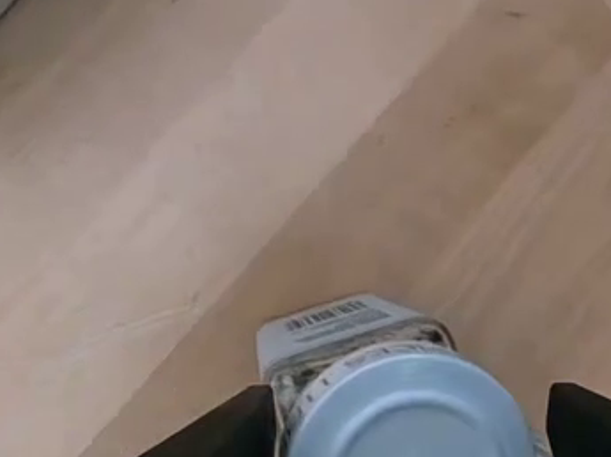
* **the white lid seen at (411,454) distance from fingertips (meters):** 0.015
